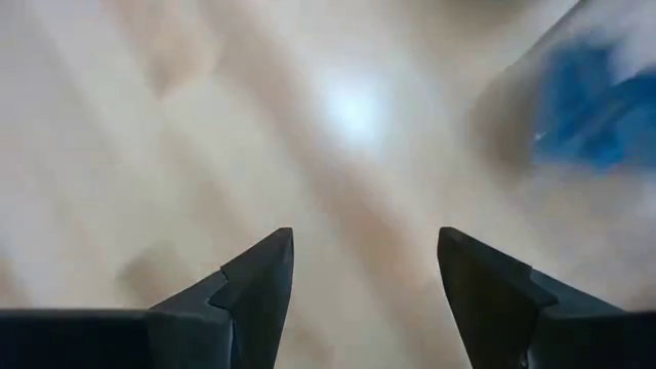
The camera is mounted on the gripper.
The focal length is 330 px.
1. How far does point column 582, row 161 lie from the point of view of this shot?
Roughly 22.2 centimeters.
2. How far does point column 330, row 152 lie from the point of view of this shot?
Roughly 22.3 centimeters.
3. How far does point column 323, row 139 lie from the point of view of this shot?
Roughly 22.4 centimeters.
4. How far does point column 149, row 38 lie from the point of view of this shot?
Roughly 22.5 centimeters.
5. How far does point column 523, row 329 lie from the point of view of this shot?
Roughly 6.2 centimeters.
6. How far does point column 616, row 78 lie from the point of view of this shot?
Roughly 22.6 centimeters.
